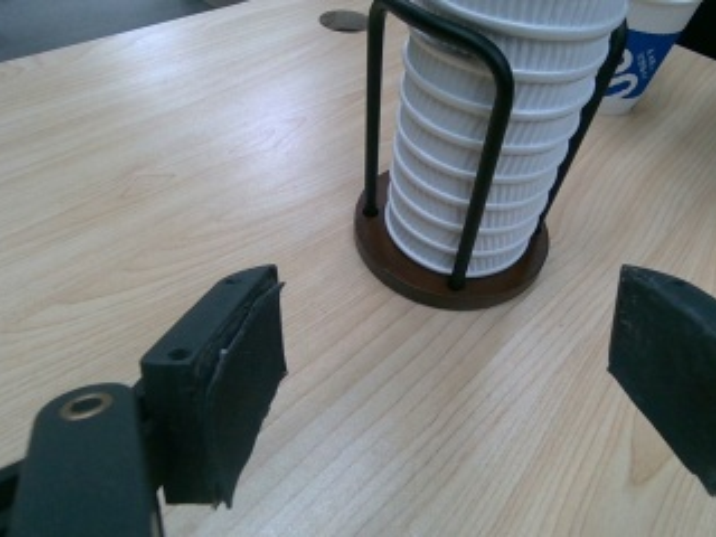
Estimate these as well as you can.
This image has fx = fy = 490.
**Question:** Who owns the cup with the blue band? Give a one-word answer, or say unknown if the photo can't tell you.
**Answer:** Unknown

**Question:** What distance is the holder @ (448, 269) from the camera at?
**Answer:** 0.236 meters.

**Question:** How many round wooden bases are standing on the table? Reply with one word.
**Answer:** One

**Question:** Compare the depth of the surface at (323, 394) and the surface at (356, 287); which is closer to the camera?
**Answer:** The surface at (323, 394).

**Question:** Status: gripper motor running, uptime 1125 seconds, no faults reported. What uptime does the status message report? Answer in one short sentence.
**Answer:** The reported uptime is 1125 seconds.

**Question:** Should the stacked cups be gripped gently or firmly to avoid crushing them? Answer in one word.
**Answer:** Gently

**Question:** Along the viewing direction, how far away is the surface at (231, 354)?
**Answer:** 0.075 meters.

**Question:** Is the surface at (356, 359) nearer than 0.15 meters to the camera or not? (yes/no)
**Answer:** No.

